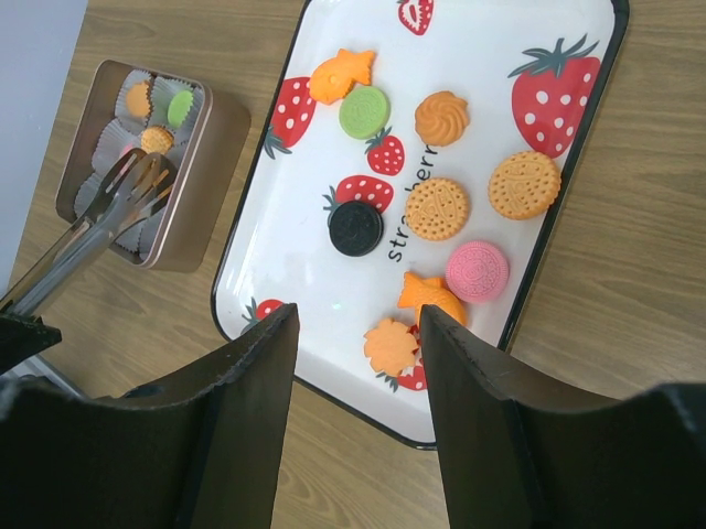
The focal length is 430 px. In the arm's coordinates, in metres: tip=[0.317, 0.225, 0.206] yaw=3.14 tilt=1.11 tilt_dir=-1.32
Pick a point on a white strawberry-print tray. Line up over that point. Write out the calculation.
White strawberry-print tray: pixel (527, 63)
Going straight down, the gripper lands at: (474, 327)
Gap right in the image ≈ 0.052 m
Gap up in the image ≈ 0.186 m
Image right, in the arm's axes = (cos(yaw), sin(yaw)) = (cos(3.14), sin(3.14)) = (-1.000, 0.002)
Image up, in the arm's axes = (-sin(yaw), cos(yaw)) = (-0.002, -1.000)
Move = gap right · image right + gap up · image up = 0.052 · (-1.000, 0.002) + 0.186 · (-0.002, -1.000) = (-0.052, -0.186) m
Goal = tip + move = (0.317, 0.225) + (-0.052, -0.186) = (0.265, 0.039) m
Distance to move = √((-0.052)² + (-0.186)²) = 0.193 m
Lined up before the move (within 0.02 m)? 0.193 ≥ 0.02, so no
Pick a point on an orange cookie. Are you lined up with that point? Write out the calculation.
Orange cookie: pixel (525, 184)
Going straight down, the gripper lands at: (474, 327)
Gap right in the image ≈ 0.045 m
Gap up in the image ≈ 0.092 m
Image right, in the arm's axes = (cos(yaw), sin(yaw)) = (cos(3.14), sin(3.14)) = (-1.000, 0.002)
Image up, in the arm's axes = (-sin(yaw), cos(yaw)) = (-0.002, -1.000)
Move = gap right · image right + gap up · image up = 0.045 · (-1.000, 0.002) + 0.092 · (-0.002, -1.000) = (-0.045, -0.092) m
Goal = tip + move = (0.317, 0.225) + (-0.045, -0.092) = (0.272, 0.133) m
Distance to move = √((-0.045)² + (-0.092)²) = 0.102 m
Lined up (within 0.02 m)? 0.102 ≥ 0.02, so no
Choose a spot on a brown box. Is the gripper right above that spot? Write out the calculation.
Brown box: pixel (204, 175)
Going straight down, the gripper lands at: (474, 327)
Gap right in the image ≈ -0.233 m
Gap up in the image ≈ 0.144 m
Image right, in the arm's axes = (cos(yaw), sin(yaw)) = (cos(3.14), sin(3.14)) = (-1.000, 0.002)
Image up, in the arm's axes = (-sin(yaw), cos(yaw)) = (-0.002, -1.000)
Move = gap right · image right + gap up · image up = -0.233 · (-1.000, 0.002) + 0.144 · (-0.002, -1.000) = (0.233, -0.144) m
Goal = tip + move = (0.317, 0.225) + (0.233, -0.144) = (0.550, 0.081) m
Distance to move = √(0.233² + (-0.144)²) = 0.274 m
Lined up (within 0.02 m)? 0.274 ≥ 0.02, so no
